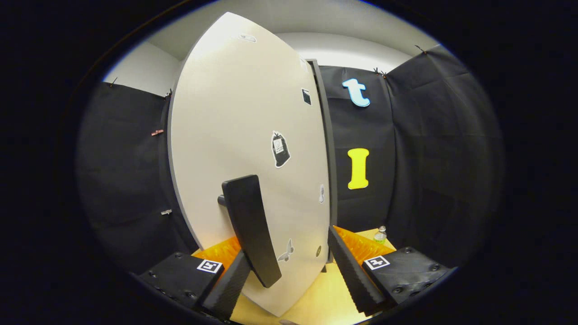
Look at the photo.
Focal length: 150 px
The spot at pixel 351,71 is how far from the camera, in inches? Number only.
34.1
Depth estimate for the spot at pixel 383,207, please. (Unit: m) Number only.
1.014
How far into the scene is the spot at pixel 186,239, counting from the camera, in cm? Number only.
83.5
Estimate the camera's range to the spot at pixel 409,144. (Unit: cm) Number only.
81.7
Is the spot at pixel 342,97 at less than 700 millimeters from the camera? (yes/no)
no
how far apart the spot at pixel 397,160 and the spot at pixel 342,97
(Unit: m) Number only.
0.683
